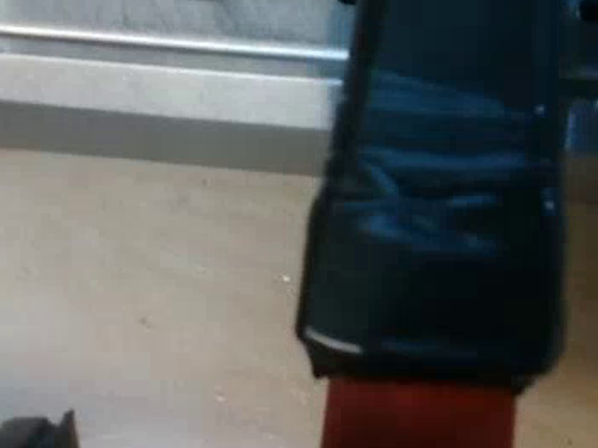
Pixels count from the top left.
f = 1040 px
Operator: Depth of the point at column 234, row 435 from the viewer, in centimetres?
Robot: About 27 centimetres.
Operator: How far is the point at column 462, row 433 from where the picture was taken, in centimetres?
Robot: It's 10 centimetres away.
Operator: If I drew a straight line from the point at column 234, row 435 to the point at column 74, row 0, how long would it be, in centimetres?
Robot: About 12 centimetres, straight-line.
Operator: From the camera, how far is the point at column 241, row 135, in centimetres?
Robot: About 23 centimetres from the camera.
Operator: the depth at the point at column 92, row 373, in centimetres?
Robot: Maybe 28 centimetres.
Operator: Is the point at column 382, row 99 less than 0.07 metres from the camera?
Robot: no
